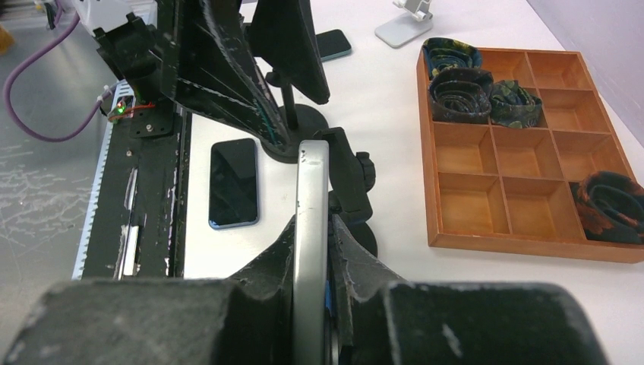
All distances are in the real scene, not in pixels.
[request] Between pixel (x=605, y=99) and pixel (x=222, y=239), what's the distance? Use a full sentence.
[reply] The direct distance between pixel (x=605, y=99) and pixel (x=222, y=239) works out to 675 millimeters.
[request] What's the distance from my viewpoint to pixel (x=485, y=172)? Use a full sentence.
[reply] The distance between the lens and pixel (x=485, y=172) is 479 millimeters.
[request] Not the pixel distance, the real one: how far is pixel (x=26, y=220) from pixel (x=532, y=97)? Use a full sentence.
[reply] The 3D distance between pixel (x=26, y=220) and pixel (x=532, y=97) comes to 775 millimeters.
[request] is pixel (x=222, y=239) closer than 340 millimeters to the camera
[reply] No
[request] So which is further, pixel (x=483, y=120) or pixel (x=202, y=133)? Use a full sentence.
[reply] In terms of distance to the camera, between pixel (x=483, y=120) and pixel (x=202, y=133) the larger belongs to pixel (x=202, y=133).
[request] does pixel (x=26, y=220) exceed 1000 millimeters in distance from the camera
[reply] No
